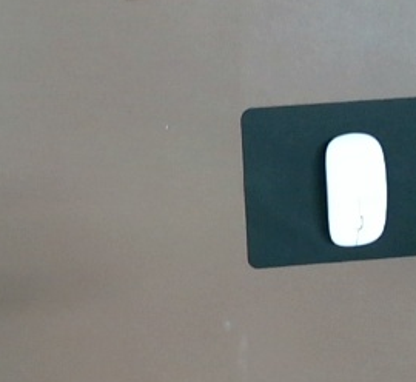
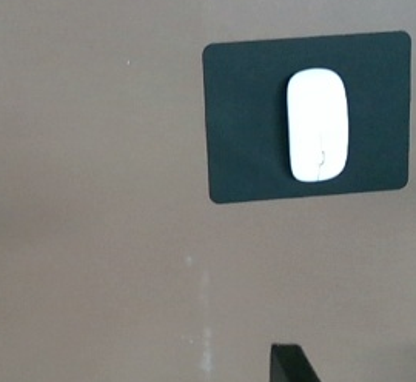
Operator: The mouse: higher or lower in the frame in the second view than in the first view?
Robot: Higher
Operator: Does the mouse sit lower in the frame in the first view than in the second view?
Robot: Yes
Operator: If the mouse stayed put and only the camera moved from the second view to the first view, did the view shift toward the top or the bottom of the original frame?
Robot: The top
